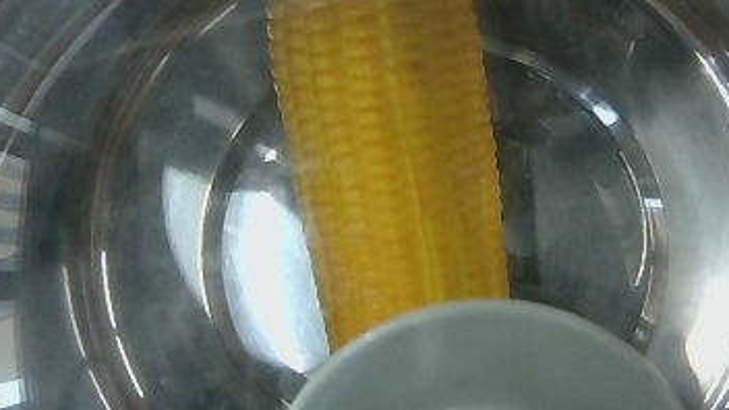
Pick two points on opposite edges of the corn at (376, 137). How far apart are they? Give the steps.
Actual size ≈ 4.8 cm
Endpoints: (291, 154), (488, 116)
Size in the image = sqrt((488 - 291)^2 + (154 - 116)^2) = 201 px
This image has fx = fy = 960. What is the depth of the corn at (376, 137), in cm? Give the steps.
Depth = focal length * actual size / size in the image = 960 * 4.8 / 201 = 22.9 cm
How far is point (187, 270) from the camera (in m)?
0.26
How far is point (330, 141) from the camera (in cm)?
22.2
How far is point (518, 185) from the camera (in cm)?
28.3
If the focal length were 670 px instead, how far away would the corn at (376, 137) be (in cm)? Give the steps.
Depth = focal length * actual size / size in the image = 670 * 4.8 / 201 = 16.0 cm
